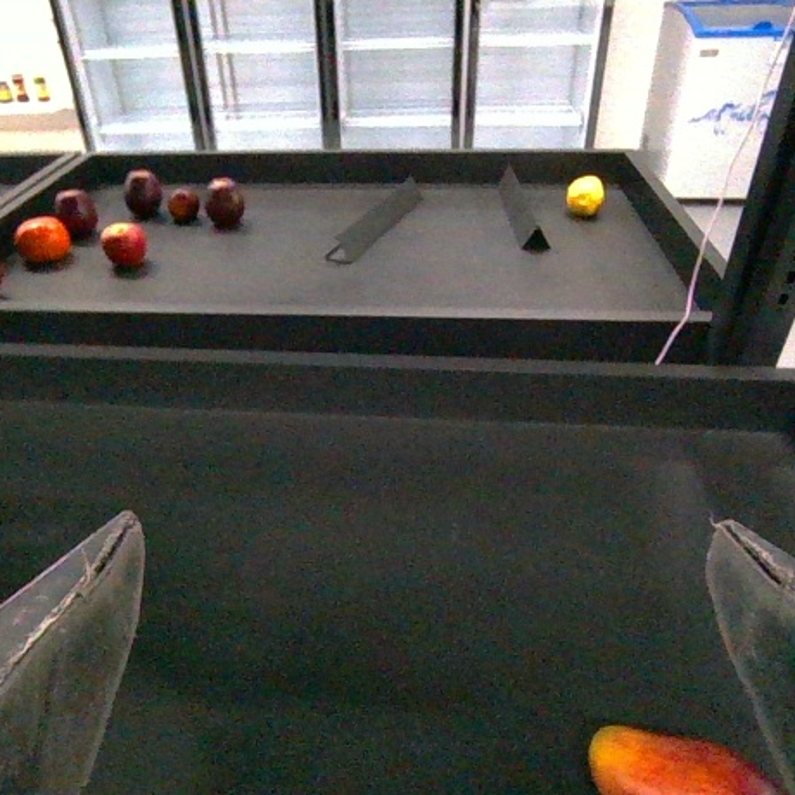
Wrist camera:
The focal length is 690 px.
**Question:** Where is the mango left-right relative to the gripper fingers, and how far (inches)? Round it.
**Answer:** right 7

